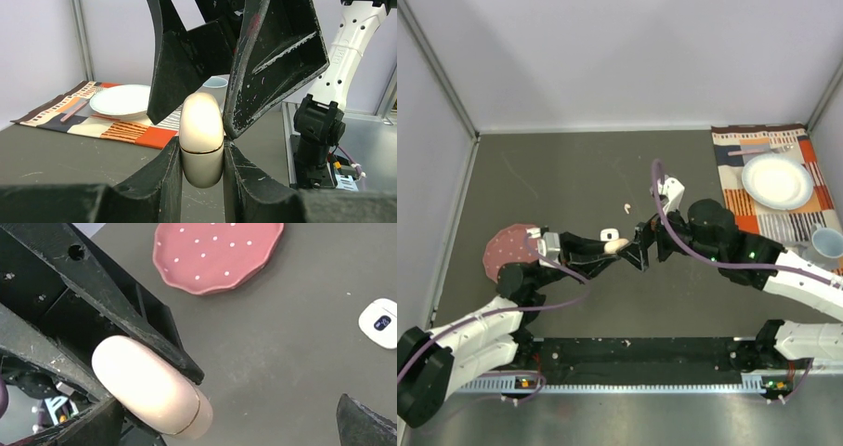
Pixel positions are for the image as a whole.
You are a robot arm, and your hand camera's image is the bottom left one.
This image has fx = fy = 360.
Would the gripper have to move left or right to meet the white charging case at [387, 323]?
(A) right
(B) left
(A)
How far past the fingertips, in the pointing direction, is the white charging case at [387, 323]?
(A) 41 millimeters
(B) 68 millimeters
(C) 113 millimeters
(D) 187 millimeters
(D)
